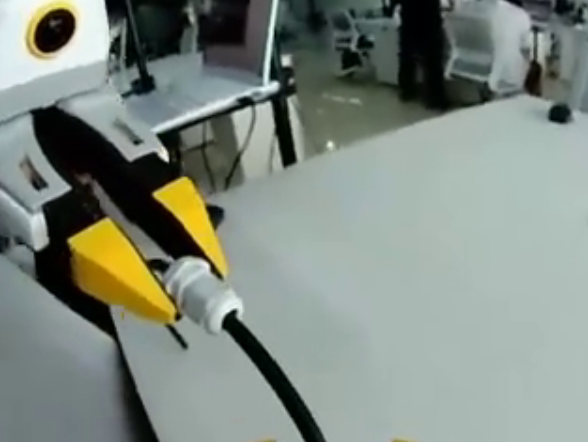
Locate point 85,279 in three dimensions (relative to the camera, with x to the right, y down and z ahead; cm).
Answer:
(-7.8, 2.0, 13.4)

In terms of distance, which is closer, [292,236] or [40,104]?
[40,104]

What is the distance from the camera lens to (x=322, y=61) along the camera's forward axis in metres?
4.915

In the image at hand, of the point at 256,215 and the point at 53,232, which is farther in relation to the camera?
the point at 256,215

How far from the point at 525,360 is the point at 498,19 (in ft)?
9.177

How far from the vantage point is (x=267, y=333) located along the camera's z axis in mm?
370

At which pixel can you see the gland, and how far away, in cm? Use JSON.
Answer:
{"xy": [192, 292], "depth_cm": 13.2}

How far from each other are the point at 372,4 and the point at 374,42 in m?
1.483

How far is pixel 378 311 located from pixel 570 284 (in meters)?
0.223

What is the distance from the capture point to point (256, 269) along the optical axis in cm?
46.0

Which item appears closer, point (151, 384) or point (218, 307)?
point (218, 307)

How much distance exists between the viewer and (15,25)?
125 millimetres

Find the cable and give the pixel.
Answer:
(301, 416)

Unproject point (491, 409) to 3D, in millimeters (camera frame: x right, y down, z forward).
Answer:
(155, 147, 261)

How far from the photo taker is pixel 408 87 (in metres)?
3.533

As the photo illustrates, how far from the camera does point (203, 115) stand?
57.6 cm

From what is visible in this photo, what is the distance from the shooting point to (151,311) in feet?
0.436

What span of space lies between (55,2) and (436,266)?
0.418 m

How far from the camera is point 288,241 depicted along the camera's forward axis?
1.639 ft
